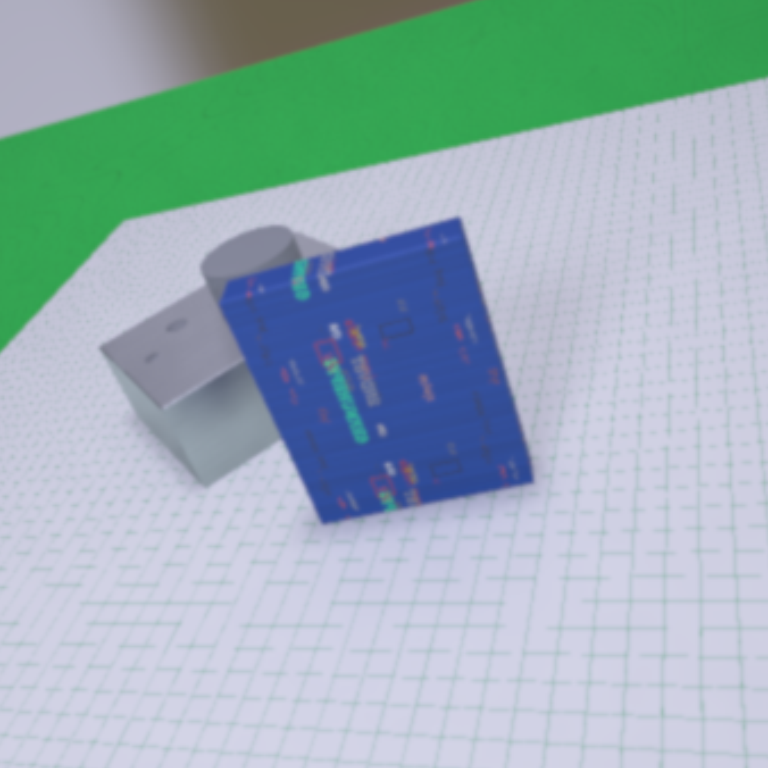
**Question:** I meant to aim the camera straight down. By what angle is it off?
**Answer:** 58 degrees.

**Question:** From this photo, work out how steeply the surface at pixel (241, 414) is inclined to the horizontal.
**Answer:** 90 degrees.

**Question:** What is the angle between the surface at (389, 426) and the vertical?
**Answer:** 0 degrees.

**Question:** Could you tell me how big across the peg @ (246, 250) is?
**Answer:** 42 mm.

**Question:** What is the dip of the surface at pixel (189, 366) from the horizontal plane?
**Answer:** 0 degrees.

